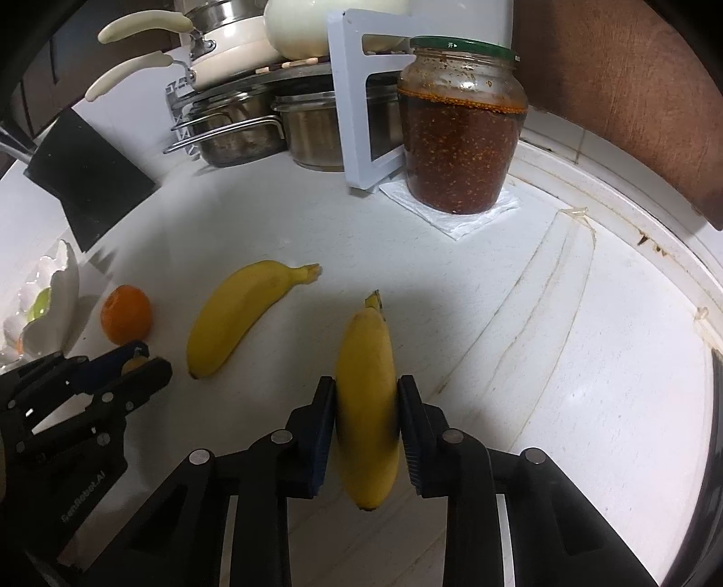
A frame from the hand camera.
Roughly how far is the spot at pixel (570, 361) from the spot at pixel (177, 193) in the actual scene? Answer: roughly 0.480 metres
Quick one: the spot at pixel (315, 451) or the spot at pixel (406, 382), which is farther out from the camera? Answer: the spot at pixel (406, 382)
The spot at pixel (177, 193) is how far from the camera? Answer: roughly 0.311 metres
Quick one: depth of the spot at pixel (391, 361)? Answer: roughly 0.119 metres
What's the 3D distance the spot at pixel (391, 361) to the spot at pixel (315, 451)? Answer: roughly 0.055 metres
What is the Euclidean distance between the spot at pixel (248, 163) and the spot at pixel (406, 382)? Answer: roughly 0.373 metres
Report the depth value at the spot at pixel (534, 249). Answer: roughly 0.193 metres
